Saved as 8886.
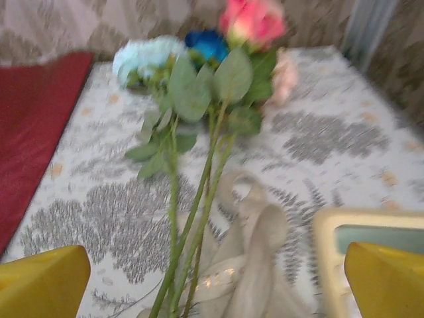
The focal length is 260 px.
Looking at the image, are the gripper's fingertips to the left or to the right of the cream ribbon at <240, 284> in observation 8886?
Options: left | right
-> left
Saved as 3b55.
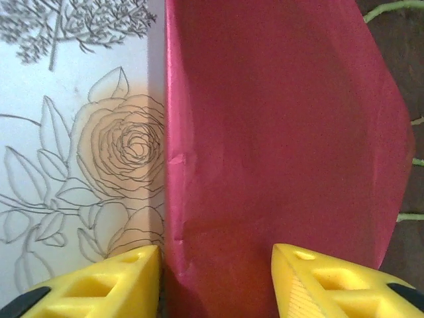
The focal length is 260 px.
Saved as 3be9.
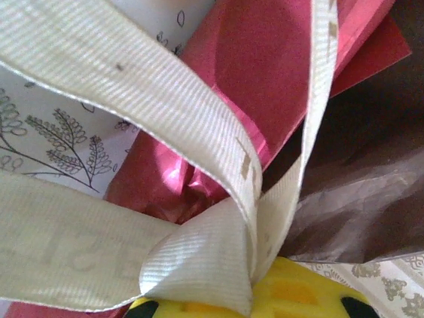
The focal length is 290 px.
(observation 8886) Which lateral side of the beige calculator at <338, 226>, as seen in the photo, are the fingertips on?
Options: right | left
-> left
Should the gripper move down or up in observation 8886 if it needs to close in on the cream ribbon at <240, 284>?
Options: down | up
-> down
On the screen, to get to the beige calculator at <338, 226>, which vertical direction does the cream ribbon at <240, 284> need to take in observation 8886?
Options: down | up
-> up
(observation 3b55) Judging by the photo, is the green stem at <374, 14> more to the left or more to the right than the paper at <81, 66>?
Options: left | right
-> right
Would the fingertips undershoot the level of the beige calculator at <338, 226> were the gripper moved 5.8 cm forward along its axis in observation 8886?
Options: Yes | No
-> Yes
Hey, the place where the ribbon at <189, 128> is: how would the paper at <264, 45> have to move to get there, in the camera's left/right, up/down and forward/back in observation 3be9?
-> 1.6 cm left, 2.0 cm down and 0.6 cm back
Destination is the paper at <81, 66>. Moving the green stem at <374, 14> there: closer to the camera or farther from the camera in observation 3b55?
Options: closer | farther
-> closer
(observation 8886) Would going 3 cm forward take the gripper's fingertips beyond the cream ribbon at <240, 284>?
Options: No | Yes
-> No
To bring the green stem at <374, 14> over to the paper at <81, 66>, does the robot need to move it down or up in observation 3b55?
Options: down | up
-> down
